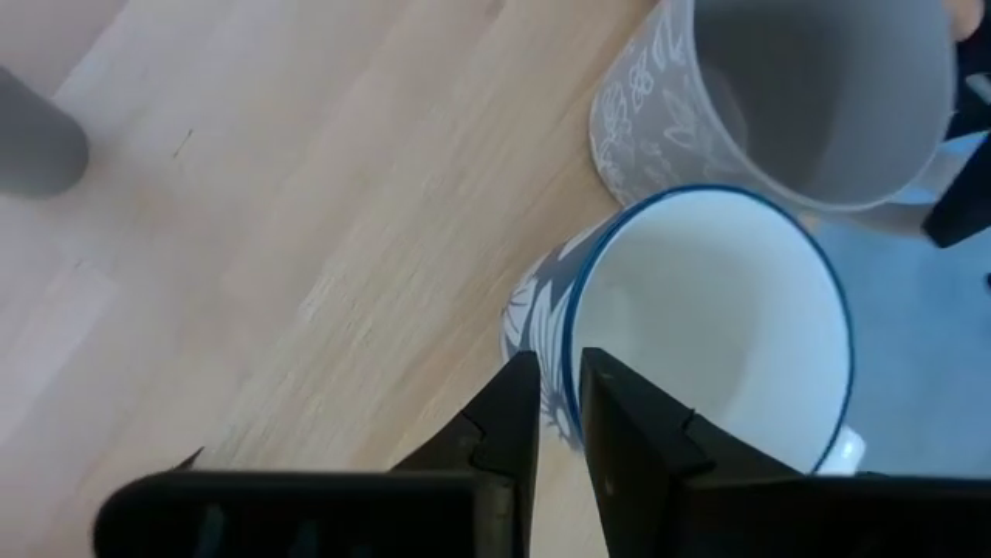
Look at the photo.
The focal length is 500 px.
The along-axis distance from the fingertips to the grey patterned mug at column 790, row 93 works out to 5 inches.
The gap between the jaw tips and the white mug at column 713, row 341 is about 3 inches.
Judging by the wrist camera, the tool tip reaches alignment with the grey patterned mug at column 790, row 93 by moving up.
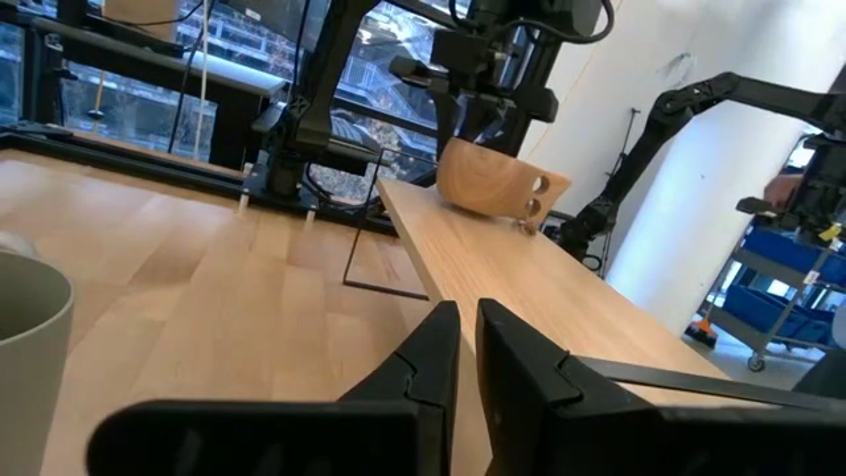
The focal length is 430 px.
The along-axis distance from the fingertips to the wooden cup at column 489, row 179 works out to 14 inches.
